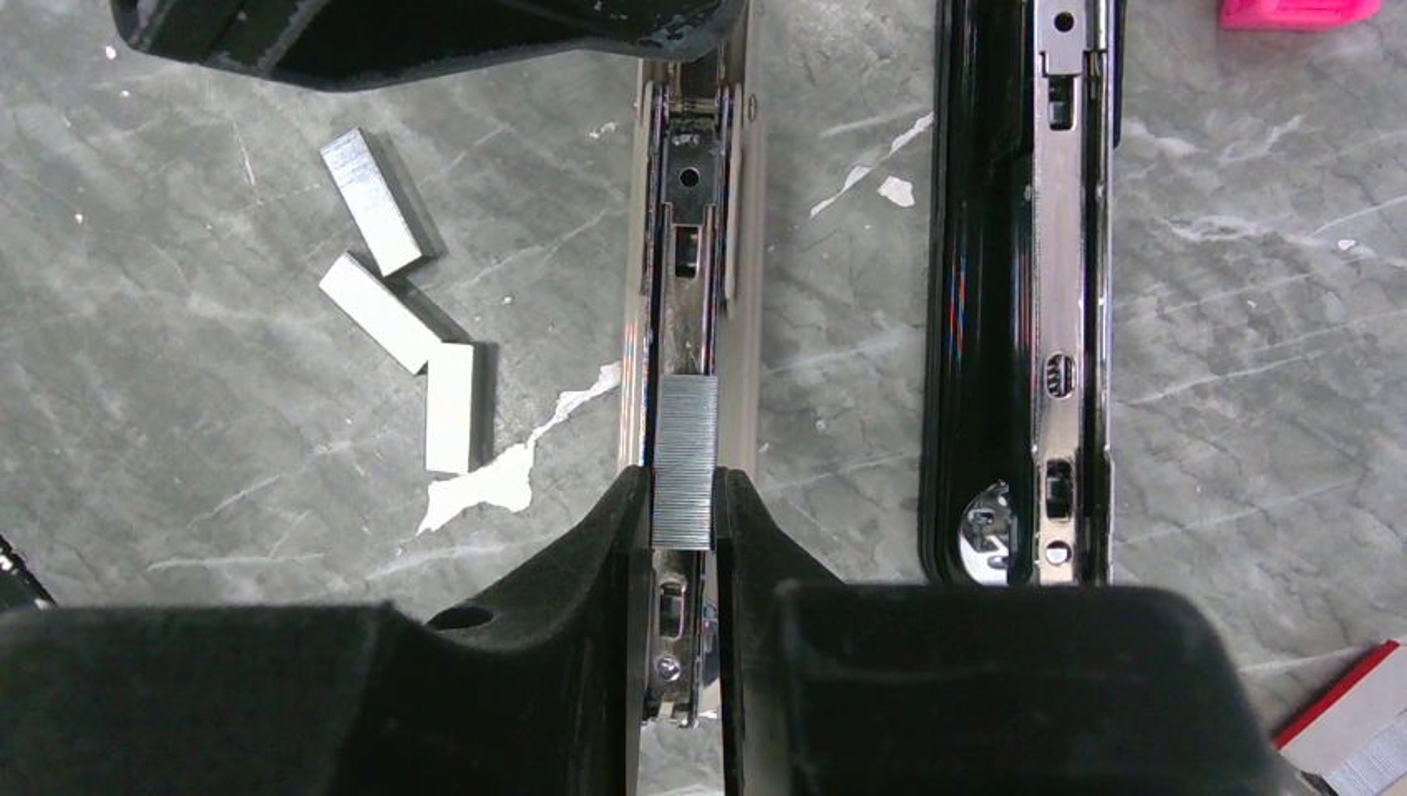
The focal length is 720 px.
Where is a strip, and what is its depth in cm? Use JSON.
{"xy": [354, 289], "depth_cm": 18.2}
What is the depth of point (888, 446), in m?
0.181
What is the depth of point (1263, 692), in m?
0.179
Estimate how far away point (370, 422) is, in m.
0.192
